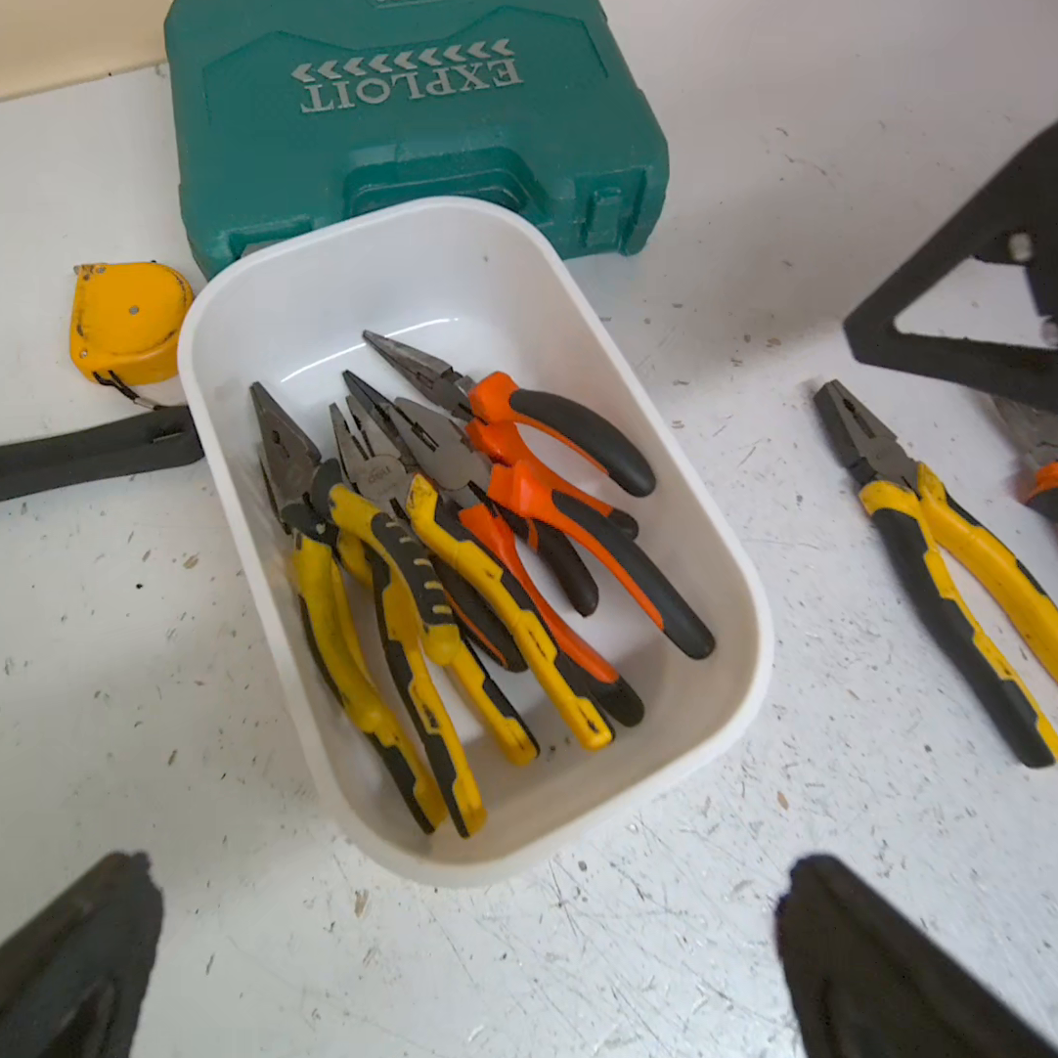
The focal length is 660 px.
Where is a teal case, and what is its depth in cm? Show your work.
Location: (367, 93)
Opposite edges: (177, 138), (643, 95)
Span in pixels = sqrt((643 - 177)^2 + (138 - 95)^2) = 468 px
True span: about 23.8 cm
Depth = focal length * true span / span in pixels = 660 * 23.8 / 468 = 33.6 cm
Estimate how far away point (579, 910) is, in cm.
24.5
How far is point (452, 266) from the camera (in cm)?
31.5
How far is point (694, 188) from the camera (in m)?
0.396
